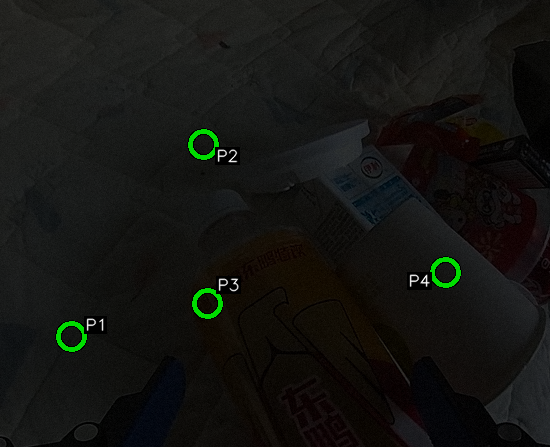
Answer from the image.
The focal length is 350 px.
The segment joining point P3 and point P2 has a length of 142 millimetres.
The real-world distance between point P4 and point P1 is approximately 172 millimetres.
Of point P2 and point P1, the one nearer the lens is point P1.
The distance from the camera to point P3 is 135 millimetres.
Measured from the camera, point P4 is 123 millimetres away.
